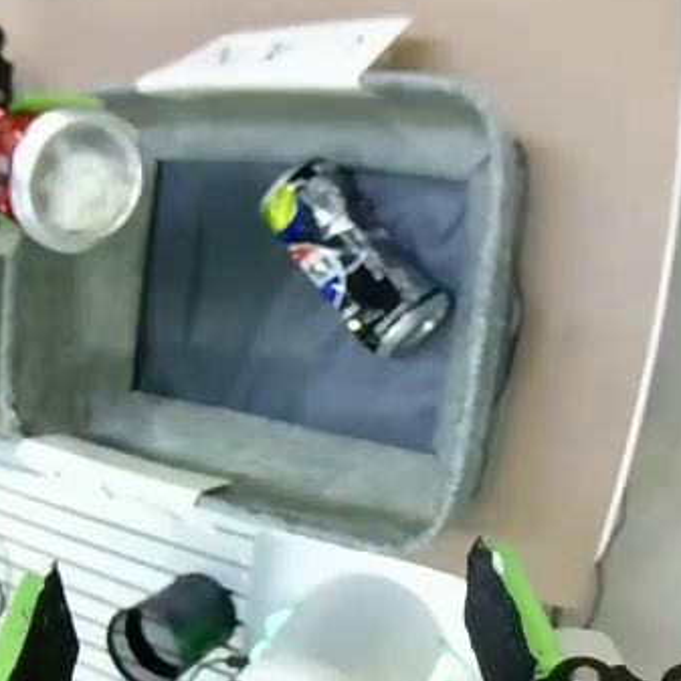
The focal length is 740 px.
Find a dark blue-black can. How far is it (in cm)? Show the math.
Pixel: (354, 259)
Edge pixels: (286, 174), (424, 340)
Size in pixels = √((424 - 286)² + (340 - 174)²) = 216 px
True size ≈ 11.9 cm
Distance = focal length × true size / size in pixels = 740 × 11.9 / 216 = 40.8 cm
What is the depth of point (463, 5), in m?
0.380
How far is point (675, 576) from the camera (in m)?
1.097
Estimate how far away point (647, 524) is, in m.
1.113
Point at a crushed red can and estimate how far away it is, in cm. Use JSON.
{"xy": [27, 164], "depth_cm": 22.3}
